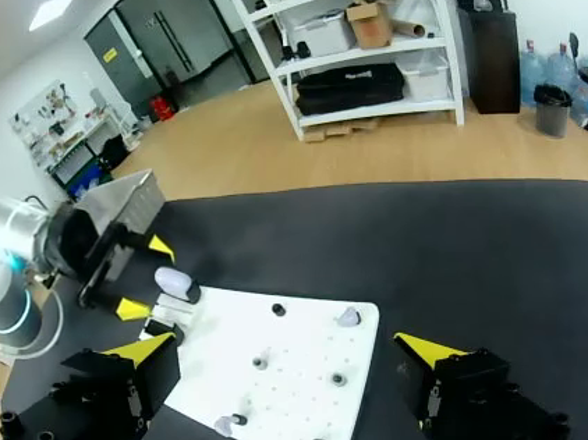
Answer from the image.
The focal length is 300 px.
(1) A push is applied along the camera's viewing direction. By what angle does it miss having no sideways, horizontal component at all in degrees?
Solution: 50
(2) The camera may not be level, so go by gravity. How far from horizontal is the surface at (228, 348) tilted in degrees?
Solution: 1
